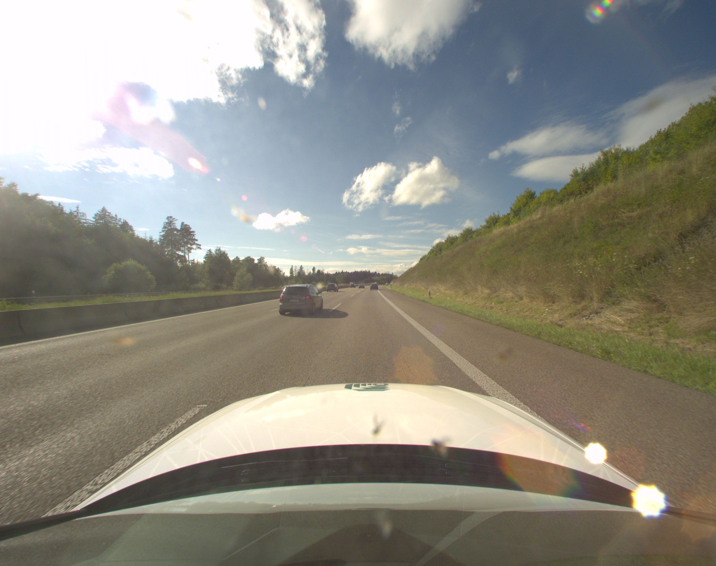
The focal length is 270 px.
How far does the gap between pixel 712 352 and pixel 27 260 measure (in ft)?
208

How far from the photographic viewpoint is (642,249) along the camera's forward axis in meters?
10.5

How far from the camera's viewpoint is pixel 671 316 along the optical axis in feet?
23.7

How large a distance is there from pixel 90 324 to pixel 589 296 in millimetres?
19072

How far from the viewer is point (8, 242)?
35.5 meters

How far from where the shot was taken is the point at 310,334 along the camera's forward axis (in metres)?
8.20

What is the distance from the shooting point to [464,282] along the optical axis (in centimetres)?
2217

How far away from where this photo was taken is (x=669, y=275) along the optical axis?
24.1 ft

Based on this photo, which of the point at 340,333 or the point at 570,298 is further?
the point at 570,298

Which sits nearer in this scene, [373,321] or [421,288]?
[373,321]

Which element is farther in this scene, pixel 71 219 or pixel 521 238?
pixel 71 219

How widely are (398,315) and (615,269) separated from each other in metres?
8.58

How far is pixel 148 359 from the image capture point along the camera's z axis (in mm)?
5748

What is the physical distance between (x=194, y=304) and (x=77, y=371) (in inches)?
498

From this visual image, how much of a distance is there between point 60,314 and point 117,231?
7142 cm

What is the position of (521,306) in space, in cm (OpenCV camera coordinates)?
(808, 128, 1368)

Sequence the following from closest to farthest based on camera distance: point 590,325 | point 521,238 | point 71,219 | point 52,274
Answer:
point 590,325 < point 521,238 < point 52,274 < point 71,219

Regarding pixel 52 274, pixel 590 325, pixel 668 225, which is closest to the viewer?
pixel 590 325

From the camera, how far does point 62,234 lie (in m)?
44.3

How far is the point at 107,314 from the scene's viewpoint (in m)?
10.9

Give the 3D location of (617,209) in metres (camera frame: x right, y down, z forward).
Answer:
(15.18, -4.24, 16.00)

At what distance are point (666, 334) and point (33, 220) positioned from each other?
213 ft

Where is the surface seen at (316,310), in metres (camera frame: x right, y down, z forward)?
(-2.54, 1.55, 14.58)
